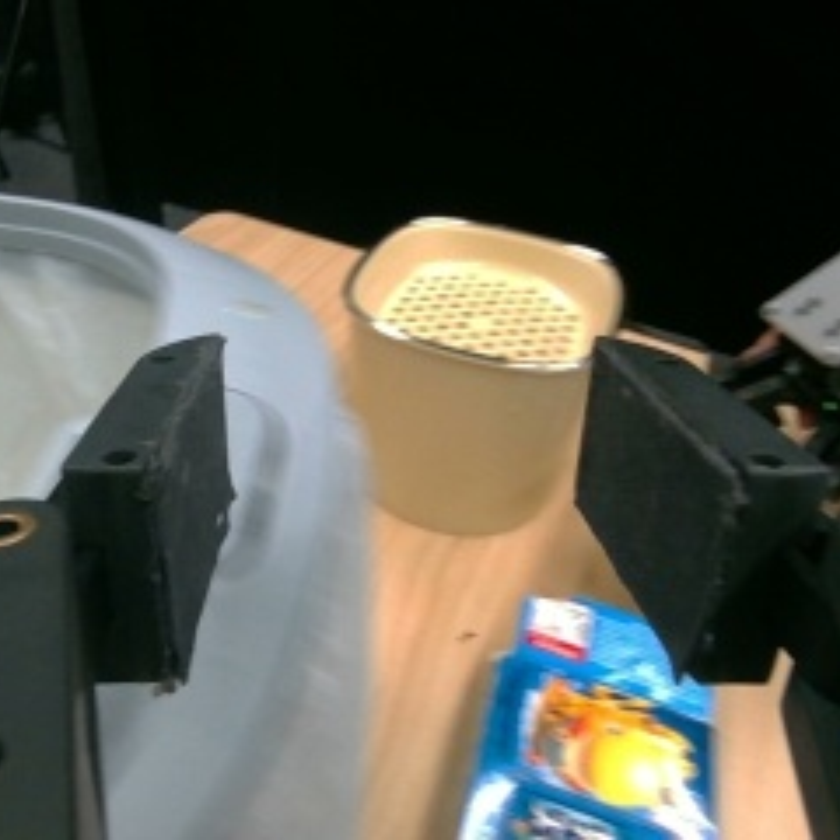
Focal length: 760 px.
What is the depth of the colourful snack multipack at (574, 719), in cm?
32.6
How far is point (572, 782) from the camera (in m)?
0.29
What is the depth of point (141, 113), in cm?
153.5
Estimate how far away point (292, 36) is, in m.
1.32
